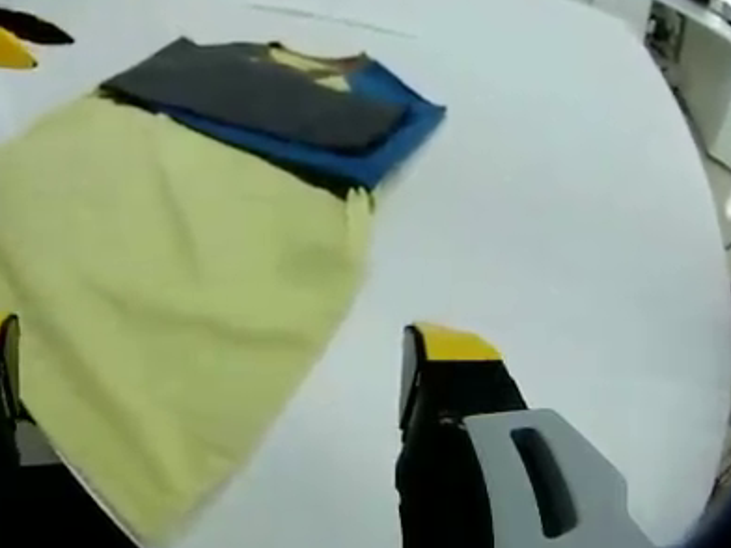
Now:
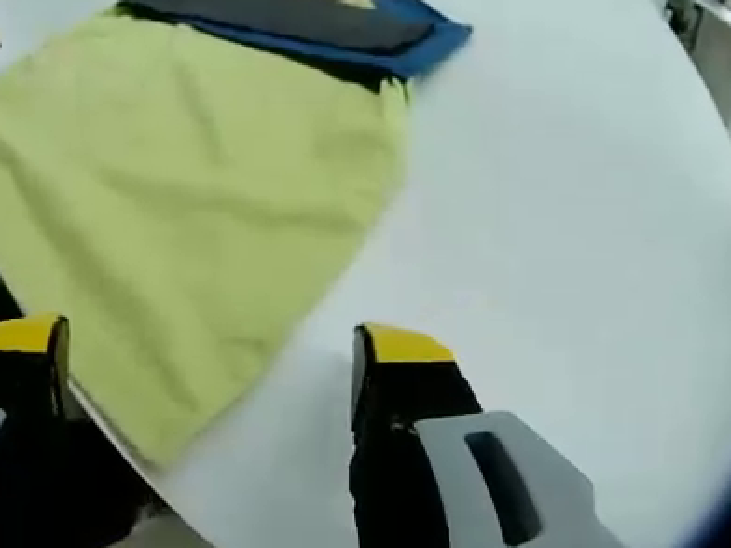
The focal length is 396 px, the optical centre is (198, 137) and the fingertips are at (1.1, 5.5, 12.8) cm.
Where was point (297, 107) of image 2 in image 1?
[267, 217]
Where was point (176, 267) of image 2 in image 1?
[155, 379]
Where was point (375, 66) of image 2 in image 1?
[344, 173]
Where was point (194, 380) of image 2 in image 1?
[174, 475]
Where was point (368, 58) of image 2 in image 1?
[337, 161]
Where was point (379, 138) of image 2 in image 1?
[342, 255]
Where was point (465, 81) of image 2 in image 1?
[436, 170]
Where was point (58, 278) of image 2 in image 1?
[51, 377]
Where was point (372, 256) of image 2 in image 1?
[326, 371]
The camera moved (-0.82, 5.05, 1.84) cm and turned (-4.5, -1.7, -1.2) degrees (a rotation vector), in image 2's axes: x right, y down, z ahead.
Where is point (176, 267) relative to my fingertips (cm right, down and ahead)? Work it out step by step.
Same point in image 1: (155, 379)
Lens distortion: too large to triangulate
Depth by eye ≈ 15.4 cm
Right of the camera ≈ -0.9 cm
Down from the camera ≈ 5.2 cm
From the fingertips = (right, down, depth) - fingertips = (-0.9, 5.2, 15.4) - (1.1, 5.5, 12.8) = (-2.0, -0.3, 2.6) cm
Would the fingertips close on that exact spot? no
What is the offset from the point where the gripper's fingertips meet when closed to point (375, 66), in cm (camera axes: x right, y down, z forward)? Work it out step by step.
Same point in image 1: (344, 173)
Lens distortion: too large to triangulate
Depth by eye ≈ 23.0 cm
Right of the camera ≈ 11.2 cm
Down from the camera ≈ -4.5 cm
From the fingertips = (right, down, depth) - fingertips = (11.2, -4.5, 23.0) - (1.1, 5.5, 12.8) = (10.1, -10.0, 10.2) cm
Would the fingertips close on that exact spot? no
